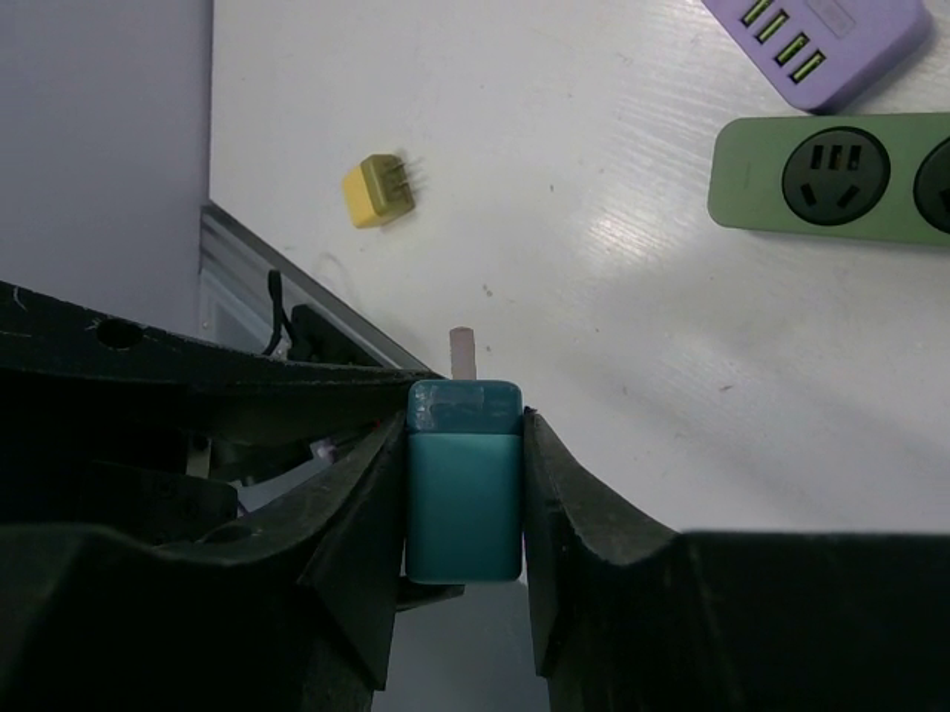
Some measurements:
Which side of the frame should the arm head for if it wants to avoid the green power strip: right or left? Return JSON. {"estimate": "left"}
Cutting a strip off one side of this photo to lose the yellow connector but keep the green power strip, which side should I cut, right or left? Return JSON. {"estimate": "left"}
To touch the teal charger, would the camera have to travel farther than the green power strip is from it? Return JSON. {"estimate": "no"}
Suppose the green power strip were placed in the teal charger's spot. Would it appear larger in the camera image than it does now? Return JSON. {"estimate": "yes"}
